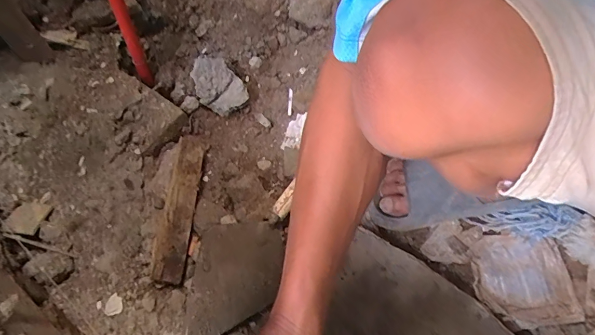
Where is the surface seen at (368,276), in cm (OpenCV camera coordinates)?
(10.2, 15.6, 54.3)

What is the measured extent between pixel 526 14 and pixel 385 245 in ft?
1.420

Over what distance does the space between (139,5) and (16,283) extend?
534 millimetres

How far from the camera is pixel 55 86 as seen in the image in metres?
0.654

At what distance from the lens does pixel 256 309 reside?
53.4 centimetres

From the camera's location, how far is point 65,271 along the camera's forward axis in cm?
54.4

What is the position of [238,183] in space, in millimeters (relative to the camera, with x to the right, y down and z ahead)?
(-97, 27, 626)

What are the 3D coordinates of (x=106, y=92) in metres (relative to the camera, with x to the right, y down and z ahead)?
(-0.330, -0.130, 0.660)

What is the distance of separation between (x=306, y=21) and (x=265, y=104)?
17.6 centimetres

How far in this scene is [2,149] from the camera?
62.0 centimetres

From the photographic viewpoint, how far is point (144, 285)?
55.2 cm

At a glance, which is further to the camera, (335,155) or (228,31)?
(228,31)

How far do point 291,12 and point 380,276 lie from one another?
0.512 metres

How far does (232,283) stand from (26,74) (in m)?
0.517

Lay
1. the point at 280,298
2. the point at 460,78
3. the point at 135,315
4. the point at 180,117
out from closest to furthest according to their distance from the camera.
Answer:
the point at 460,78
the point at 280,298
the point at 135,315
the point at 180,117

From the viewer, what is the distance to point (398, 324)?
516 mm

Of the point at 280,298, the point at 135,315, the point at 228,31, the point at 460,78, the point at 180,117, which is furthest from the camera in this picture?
the point at 228,31

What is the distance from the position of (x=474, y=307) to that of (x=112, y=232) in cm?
53.2

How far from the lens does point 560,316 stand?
0.522m

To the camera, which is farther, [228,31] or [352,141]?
[228,31]

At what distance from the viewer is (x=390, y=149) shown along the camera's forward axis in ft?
0.794

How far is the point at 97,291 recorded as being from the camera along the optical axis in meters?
0.542

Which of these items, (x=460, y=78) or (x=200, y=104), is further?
(x=200, y=104)
